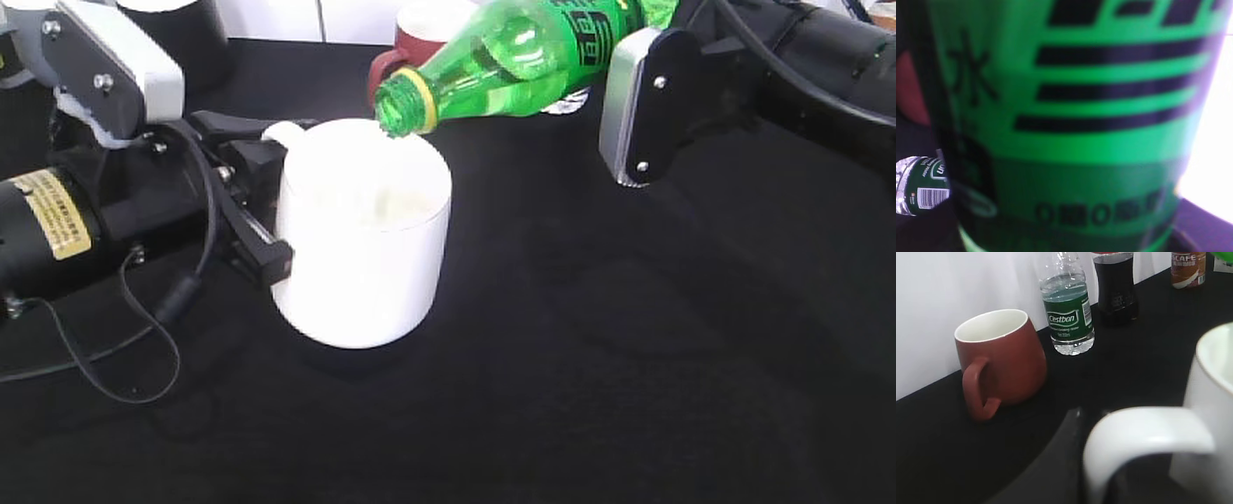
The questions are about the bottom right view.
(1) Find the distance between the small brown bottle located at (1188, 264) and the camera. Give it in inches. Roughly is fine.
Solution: 19 inches
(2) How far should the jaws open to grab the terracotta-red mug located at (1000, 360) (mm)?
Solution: 81 millimeters
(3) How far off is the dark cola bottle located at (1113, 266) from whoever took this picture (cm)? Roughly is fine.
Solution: 38 centimeters
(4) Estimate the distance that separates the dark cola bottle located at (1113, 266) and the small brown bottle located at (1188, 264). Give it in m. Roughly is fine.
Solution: 0.15 meters
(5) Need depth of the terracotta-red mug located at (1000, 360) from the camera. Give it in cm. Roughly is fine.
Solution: 28 centimeters
